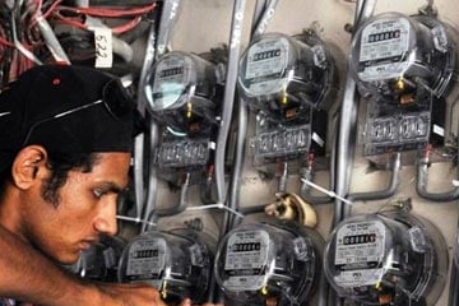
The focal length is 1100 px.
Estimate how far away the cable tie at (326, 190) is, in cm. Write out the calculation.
Endpoints: (300, 179), (353, 204)
Actual size: about 10.1 cm
Size in pixels = sqrt((353 - 300)^2 + (204 - 179)^2) = 59 px
Depth = focal length * actual size / size in pixels = 1100 * 10.1 / 59 = 188.3 cm
